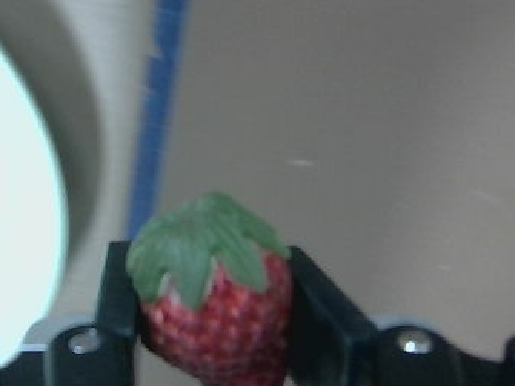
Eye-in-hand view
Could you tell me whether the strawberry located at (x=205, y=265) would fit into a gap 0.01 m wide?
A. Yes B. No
B
